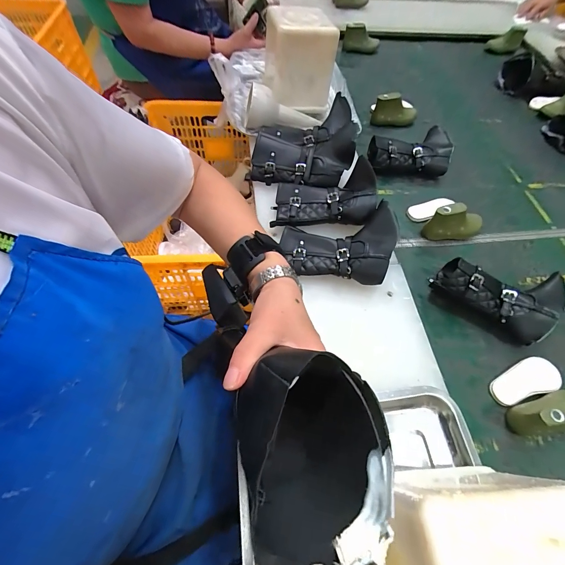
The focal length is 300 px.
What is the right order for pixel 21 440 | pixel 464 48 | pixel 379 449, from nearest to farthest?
1. pixel 21 440
2. pixel 379 449
3. pixel 464 48

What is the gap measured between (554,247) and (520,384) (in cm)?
35.3

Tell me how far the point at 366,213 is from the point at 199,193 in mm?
322

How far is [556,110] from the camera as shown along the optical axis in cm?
89.4

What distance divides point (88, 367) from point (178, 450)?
0.724ft

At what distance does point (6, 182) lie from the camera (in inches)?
5.74

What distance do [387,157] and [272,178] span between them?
0.961 ft

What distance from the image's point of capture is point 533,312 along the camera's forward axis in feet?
1.612

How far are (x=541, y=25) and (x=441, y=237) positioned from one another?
1.279m

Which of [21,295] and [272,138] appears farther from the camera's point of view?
[272,138]

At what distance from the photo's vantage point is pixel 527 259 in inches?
24.33

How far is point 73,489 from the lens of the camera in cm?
16.4

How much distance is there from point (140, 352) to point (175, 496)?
0.736 feet

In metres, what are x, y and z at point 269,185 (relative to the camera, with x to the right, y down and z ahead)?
(-0.027, -0.196, 0.597)

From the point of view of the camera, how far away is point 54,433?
0.505 ft

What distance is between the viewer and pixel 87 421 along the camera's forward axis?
0.171m

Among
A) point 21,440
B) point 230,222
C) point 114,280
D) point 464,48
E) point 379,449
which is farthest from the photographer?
point 464,48

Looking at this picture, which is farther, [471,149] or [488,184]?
[471,149]

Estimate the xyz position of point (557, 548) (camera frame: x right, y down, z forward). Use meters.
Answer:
(0.187, 0.181, 0.202)

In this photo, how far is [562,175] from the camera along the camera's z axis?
0.761 metres

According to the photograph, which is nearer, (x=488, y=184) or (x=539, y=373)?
(x=539, y=373)

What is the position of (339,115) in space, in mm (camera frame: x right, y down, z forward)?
(116, -336, 597)

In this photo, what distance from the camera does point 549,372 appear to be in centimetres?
48.8
